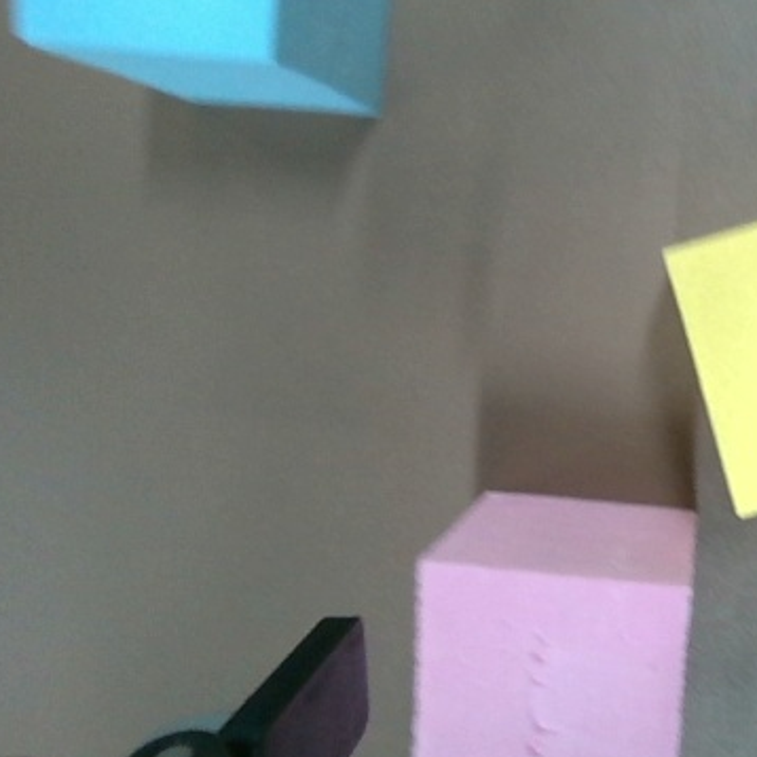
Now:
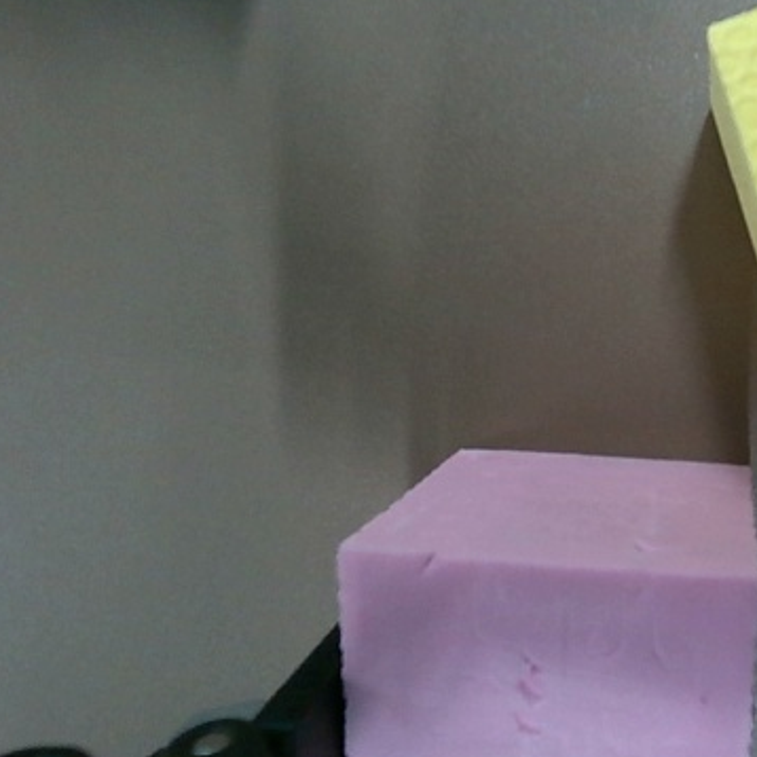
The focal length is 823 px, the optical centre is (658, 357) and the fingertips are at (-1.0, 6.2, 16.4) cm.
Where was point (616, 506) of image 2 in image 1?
[599, 538]
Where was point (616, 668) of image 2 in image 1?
[596, 645]
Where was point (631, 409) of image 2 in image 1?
[612, 466]
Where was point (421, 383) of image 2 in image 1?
[463, 442]
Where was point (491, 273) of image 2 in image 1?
[517, 368]
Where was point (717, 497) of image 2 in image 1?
[670, 533]
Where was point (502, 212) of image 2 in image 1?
[526, 326]
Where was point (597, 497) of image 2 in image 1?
[587, 531]
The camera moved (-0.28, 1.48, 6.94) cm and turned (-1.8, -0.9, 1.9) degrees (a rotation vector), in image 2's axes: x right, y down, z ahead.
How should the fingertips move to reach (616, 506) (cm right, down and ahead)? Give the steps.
Same point in image 1: (599, 538)
Lens distortion: small
Corrected for the turn = (599, 538) rotated by (1.8, 0.9, -1.9) degrees = (618, 513)
Parallax in y = 513 − 506 = 7 px, too small to triangulate
Depth ≈ 14.5 cm
Right of the camera = (x − centre x) × depth ÷ focal length = (616 − 658) × 14.5 ÷ 823 = -0.7 cm
Down from the camera = (y − centre y) × depth ÷ focal length = (506 − 357) × 14.5 ÷ 823 = 2.6 cm
Offset = (right, down, depth) − fingertips = (-0.7, 2.6, 14.5) − (-1.0, 6.2, 16.4) = (0.3, -3.6, -1.9) cm
If I closed now, would that point be between the fingertips? no
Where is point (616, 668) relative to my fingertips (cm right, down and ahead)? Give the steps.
Same point in image 1: (596, 645)
Lens distortion: small
Corrected for the turn = (596, 645) rotated by (1.8, 0.9, -1.9) degrees = (619, 618)
Parallax in y = 618 − 668 = -50 px
Pixels from centre = 618 − 357 = 261 px
Depth = (focal length × move down − pixels from centre × move ahead) ÷ parallax = (823 × 1.48 − 261 × 6.94) ÷ (-50) = (1218.04 − 1811.34) ÷ (-50) = -593.3 ÷ (-50) = 11.9 cm
Right of the camera = (x − centre x) × depth ÷ focal length = (616 − 658) × 11.9 ÷ 823 = -0.6 cm
Down from the camera = (y − centre y) × depth ÷ focal length = (668 − 357) × 11.9 ÷ 823 = 4.5 cm
Offset = (right, down, depth) − fingertips = (-0.6, 4.5, 11.9) − (-1.0, 6.2, 16.4) = (0.4, -1.7, -4.5) cm
If I closed now, would that point be between the fingertips? no
